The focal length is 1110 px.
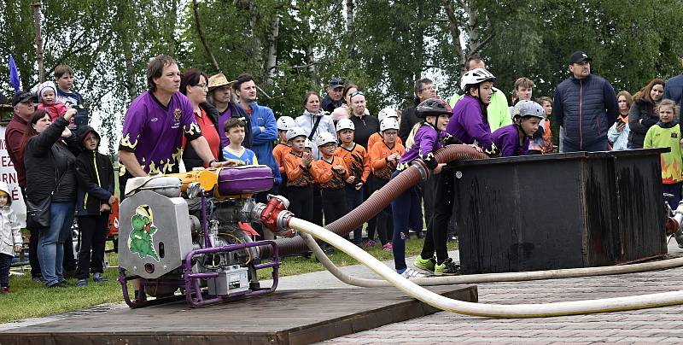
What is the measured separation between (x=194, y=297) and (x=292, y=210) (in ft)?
22.6

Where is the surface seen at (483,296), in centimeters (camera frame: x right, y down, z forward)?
(110, 96, 859)

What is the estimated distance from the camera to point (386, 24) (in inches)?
1679

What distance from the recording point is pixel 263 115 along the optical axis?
14578 millimetres

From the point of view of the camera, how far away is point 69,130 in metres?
13.1

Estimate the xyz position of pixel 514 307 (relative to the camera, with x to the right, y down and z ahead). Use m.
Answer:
(1.08, 0.84, 6.92)

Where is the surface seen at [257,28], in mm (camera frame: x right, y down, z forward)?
(-1997, -3416, 26391)

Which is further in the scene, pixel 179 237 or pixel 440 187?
pixel 440 187

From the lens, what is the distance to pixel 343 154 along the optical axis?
15570 millimetres

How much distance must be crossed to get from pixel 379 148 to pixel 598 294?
25.0 ft

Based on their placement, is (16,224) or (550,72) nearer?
(16,224)

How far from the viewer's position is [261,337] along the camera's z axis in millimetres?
6184

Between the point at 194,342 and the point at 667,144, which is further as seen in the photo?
the point at 667,144

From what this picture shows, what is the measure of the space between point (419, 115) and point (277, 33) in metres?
16.7

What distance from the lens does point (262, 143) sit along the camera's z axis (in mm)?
14320

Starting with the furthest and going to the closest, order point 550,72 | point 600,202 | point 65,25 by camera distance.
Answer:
1. point 550,72
2. point 65,25
3. point 600,202

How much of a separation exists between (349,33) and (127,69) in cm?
865

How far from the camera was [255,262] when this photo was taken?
326 inches

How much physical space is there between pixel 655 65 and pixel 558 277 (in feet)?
126

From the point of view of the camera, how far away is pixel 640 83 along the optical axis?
148ft

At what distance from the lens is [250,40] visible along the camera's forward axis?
26719 millimetres

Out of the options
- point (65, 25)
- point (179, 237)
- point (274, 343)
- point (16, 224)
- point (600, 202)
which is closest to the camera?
point (274, 343)

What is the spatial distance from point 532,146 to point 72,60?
2605cm
